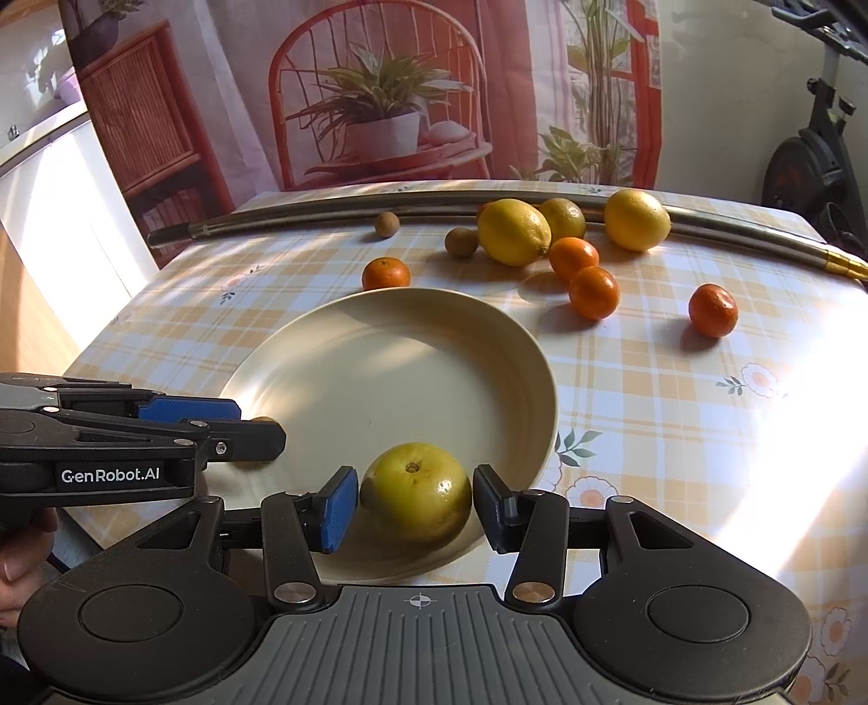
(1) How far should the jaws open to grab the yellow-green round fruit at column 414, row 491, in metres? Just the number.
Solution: 0.04
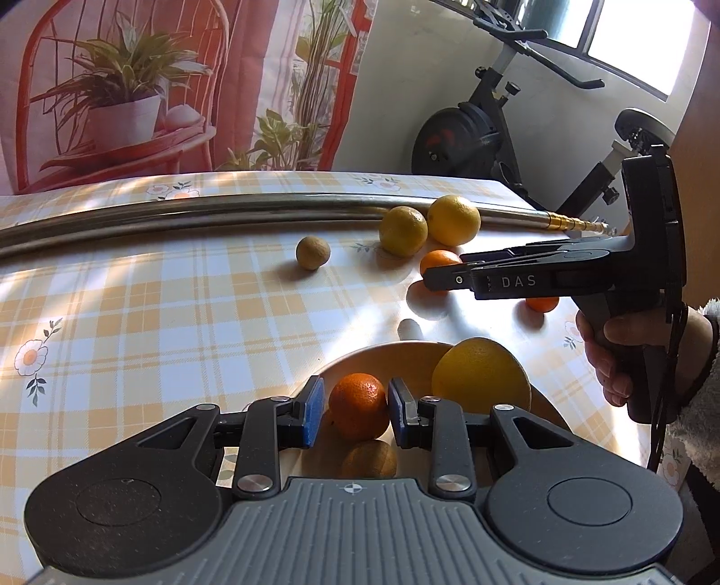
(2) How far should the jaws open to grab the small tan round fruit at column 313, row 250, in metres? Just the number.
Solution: 0.03
